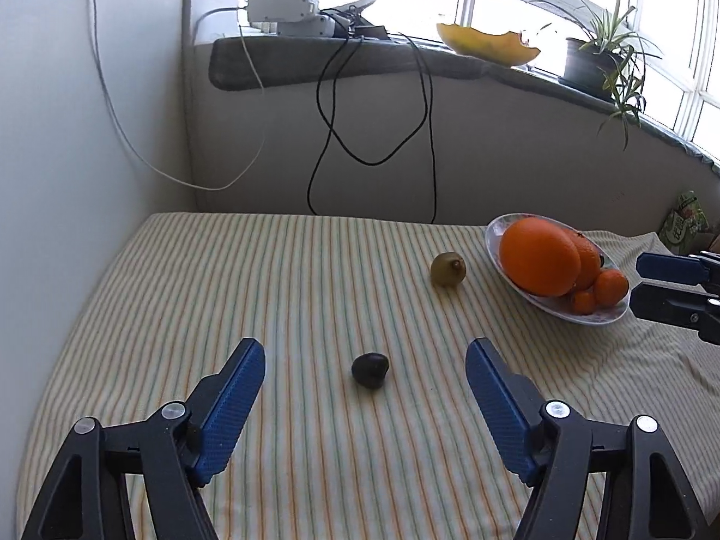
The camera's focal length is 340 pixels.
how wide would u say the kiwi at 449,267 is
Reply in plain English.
Roughly 3.3 cm.
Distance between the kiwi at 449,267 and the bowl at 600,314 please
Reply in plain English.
About 16.1 cm.
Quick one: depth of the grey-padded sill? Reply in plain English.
The depth is 41.4 cm.
